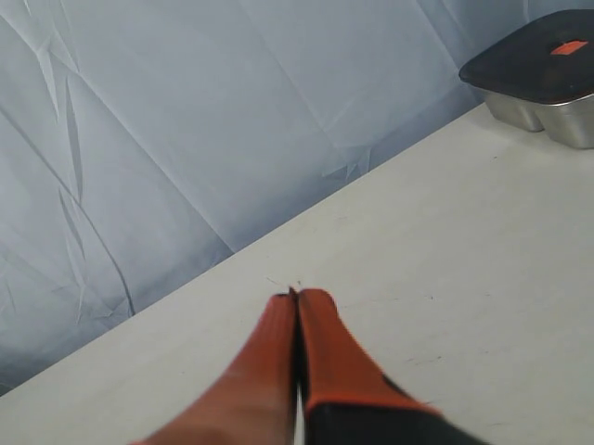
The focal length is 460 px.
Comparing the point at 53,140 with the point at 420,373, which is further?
the point at 53,140

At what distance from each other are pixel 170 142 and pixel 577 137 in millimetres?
511

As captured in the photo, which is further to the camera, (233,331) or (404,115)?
(404,115)

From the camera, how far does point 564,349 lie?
0.984 feet

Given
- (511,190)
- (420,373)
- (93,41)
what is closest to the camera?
(420,373)

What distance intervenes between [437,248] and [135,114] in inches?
17.67

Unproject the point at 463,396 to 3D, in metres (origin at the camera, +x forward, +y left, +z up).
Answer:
(0.311, -0.113, -0.130)

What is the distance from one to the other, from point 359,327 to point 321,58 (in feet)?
1.289

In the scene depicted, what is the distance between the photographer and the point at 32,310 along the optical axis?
2.576ft

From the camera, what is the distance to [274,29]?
0.620 metres

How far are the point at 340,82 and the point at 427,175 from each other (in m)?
0.197

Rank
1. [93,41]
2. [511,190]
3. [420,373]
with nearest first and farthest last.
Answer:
[420,373] → [511,190] → [93,41]

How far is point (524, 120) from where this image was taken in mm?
510

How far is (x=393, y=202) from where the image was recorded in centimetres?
56.5

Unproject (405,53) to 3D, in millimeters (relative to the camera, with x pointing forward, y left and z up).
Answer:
(659, -157, 216)

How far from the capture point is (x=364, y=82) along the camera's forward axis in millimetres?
672

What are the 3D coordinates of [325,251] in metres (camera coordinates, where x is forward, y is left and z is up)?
(0.555, -0.036, -0.058)

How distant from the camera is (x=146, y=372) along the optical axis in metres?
0.545

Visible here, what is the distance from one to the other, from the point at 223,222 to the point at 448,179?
379 millimetres

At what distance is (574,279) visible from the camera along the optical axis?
33.9 centimetres

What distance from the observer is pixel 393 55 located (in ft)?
2.159

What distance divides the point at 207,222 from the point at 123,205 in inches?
5.18

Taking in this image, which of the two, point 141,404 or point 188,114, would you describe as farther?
point 188,114
